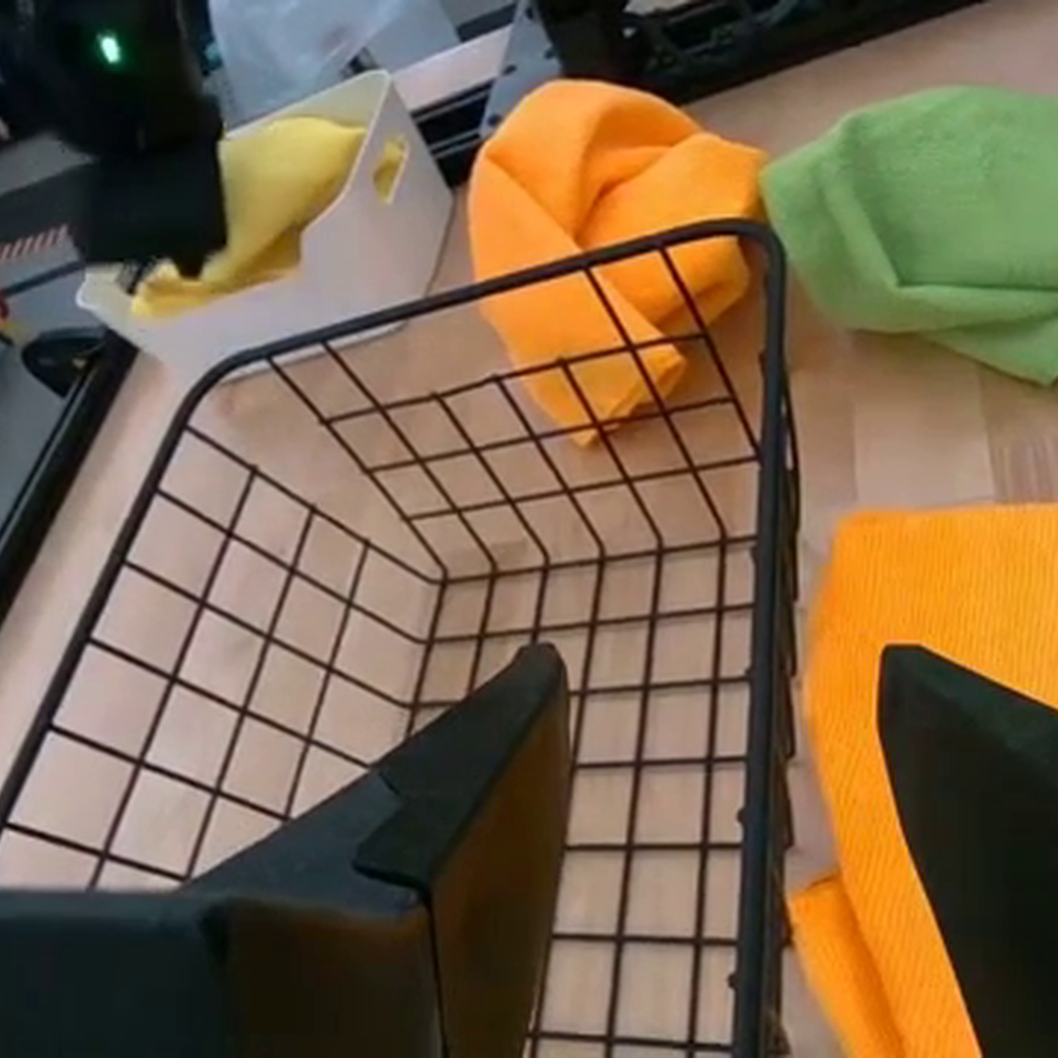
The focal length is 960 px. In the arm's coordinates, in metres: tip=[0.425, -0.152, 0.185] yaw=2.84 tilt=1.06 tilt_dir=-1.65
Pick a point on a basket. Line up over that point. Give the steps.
Basket: at (380, 530)
Spot straight below the gripper: (926, 1014)
Gap right in the picture ≈ -0.215 m
Gap up in the picture ≈ 0.230 m
Picture right, in the arm's axes = (cos(yaw), sin(yaw)) = (cos(2.84), sin(2.84)) = (-0.955, 0.297)
Picture up, in the arm's axes = (-sin(yaw), cos(yaw)) = (-0.297, -0.955)
Move = gap right × picture right + gap up × picture up = -0.215 × (-0.955, 0.297) + 0.230 × (-0.297, -0.955) = (0.137, -0.284) m
Target = tip + move = (0.425, -0.152) + (0.137, -0.284) = (0.562, -0.436) m
Distance to move = √(0.137² + (-0.284)²) = 0.315 m
Lined up before moving (within 0.02 m)? 0.315 ≥ 0.02, so no
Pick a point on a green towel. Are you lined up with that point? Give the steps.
Green towel: at (983, 204)
Spot straight below the gripper: (926, 1014)
Gap right in the picture ≈ 0.071 m
Gap up in the picture ≈ 0.241 m
Picture right, in the arm's axes = (cos(yaw), sin(yaw)) = (cos(2.84), sin(2.84)) = (-0.955, 0.297)
Picture up, in the arm's axes = (-sin(yaw), cos(yaw)) = (-0.297, -0.955)
Move = gap right × picture right + gap up × picture up = 0.071 × (-0.955, 0.297) + 0.241 × (-0.297, -0.955) = (-0.139, -0.209) m
Target = tip + move = (0.425, -0.152) + (-0.139, -0.209) = (0.286, -0.361) m
Distance to move = √((-0.139)² + (-0.209)²) = 0.251 m
Lined up (within 0.02 m)? 0.251 ≥ 0.02, so no
